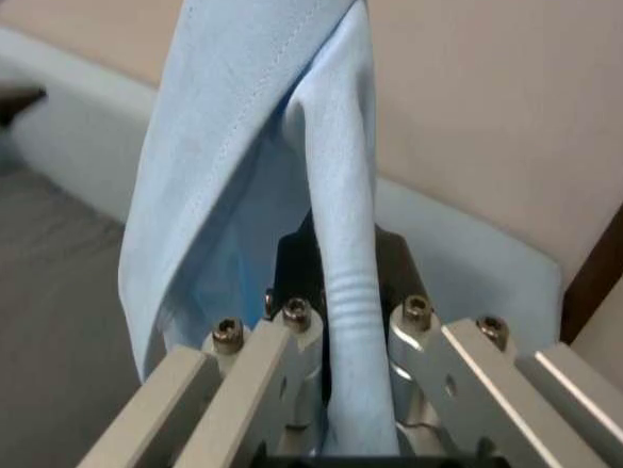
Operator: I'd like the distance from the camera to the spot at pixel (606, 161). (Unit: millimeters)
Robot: 577 millimeters.
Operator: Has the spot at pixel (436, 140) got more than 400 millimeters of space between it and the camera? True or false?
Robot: True.
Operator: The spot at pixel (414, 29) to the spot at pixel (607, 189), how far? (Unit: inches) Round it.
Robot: 15 inches.
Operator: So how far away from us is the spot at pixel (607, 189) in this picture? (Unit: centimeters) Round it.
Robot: 59 centimeters.
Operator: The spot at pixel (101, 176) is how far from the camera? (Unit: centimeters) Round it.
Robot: 111 centimeters.
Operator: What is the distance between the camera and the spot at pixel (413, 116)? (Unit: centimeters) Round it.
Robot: 69 centimeters.
